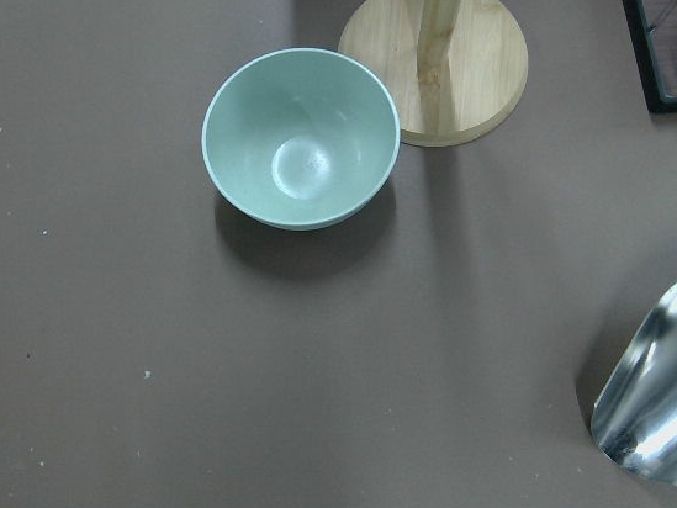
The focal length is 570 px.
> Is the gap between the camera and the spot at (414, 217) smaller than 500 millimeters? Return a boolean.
True
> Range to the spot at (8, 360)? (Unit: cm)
40.2 centimeters.
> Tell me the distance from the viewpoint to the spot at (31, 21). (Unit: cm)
48.0 centimeters.
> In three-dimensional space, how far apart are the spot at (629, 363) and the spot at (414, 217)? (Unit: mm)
169 millimeters.
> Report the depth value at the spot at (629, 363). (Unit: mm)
365 millimeters.
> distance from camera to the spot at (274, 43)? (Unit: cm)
46.7 centimeters.
